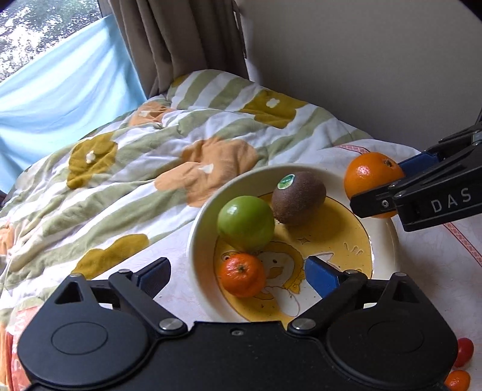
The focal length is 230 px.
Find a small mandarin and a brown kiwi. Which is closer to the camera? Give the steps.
Small mandarin: pixel (242, 274), depth ≈ 17.8 cm
Brown kiwi: pixel (301, 201), depth ≈ 21.1 cm
Depths: 17.8 < 21.1
Answer: small mandarin
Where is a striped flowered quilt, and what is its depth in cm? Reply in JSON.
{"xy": [135, 168], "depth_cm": 62.8}
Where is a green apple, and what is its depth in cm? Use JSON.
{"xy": [245, 223], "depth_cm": 19.6}
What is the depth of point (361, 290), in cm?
8.3
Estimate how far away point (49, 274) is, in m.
0.459
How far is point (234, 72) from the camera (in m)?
1.170
